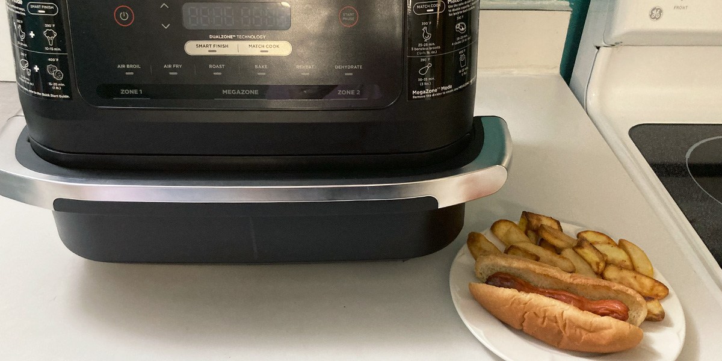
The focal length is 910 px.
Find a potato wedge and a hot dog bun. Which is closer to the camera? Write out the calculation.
Potato wedge: pixel (548, 256), depth ≈ 80.1 cm
Hot dog bun: pixel (555, 311), depth ≈ 72.2 cm
Depths: 72.2 < 80.1
Closer to the camera: hot dog bun
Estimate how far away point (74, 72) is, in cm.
72.8
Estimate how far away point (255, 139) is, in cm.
74.4
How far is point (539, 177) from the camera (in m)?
0.993
